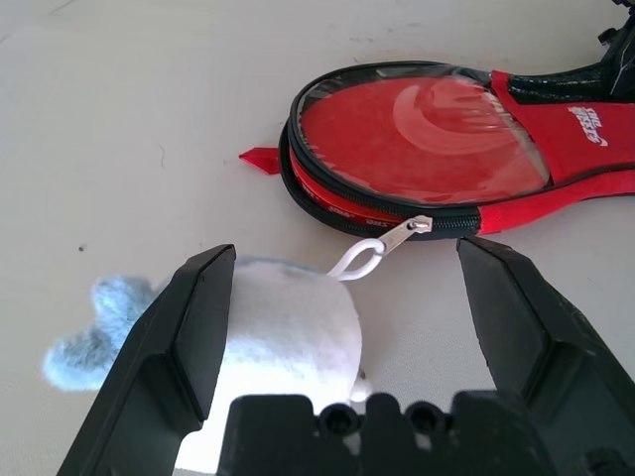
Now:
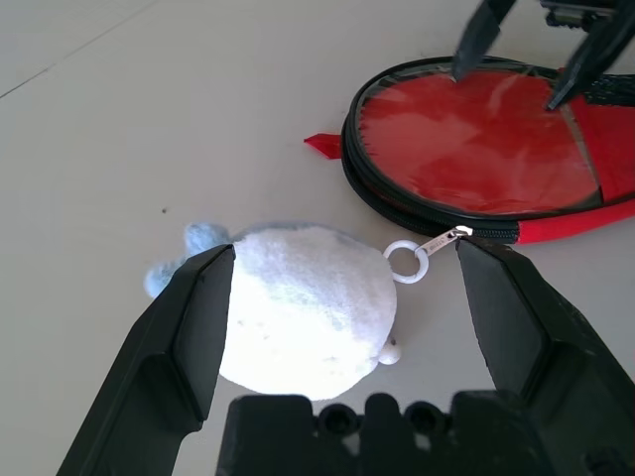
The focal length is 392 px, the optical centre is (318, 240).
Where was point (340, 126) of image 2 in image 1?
[277, 138]
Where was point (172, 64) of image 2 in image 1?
[80, 82]
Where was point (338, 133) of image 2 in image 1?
[276, 146]
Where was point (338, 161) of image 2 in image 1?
[278, 176]
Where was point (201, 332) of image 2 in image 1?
on the gripper
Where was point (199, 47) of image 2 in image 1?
[112, 61]
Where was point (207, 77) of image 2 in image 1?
[123, 94]
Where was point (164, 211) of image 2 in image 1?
[81, 249]
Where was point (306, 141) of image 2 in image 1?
[241, 157]
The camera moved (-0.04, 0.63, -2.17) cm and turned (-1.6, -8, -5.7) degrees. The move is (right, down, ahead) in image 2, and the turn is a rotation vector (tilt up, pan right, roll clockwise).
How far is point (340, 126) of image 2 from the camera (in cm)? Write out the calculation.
Same point in image 1: (277, 138)
Lens distortion: small
Corrected for the turn = (277, 138) rotated by (1.6, 8, 5.7) degrees = (343, 126)
Parallax in x = 343 − 340 = 3 px, too small to triangulate
Estimated depth ≈ 31.0 cm
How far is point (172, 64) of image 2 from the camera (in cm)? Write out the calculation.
Same point in image 1: (80, 82)
Lens distortion: small
Corrected for the turn = (80, 82) rotated by (1.6, 8, 5.7) degrees = (163, 61)
Parallax in x = 163 − 172 = -9 px, too small to triangulate
Estimated depth ≈ 37.7 cm
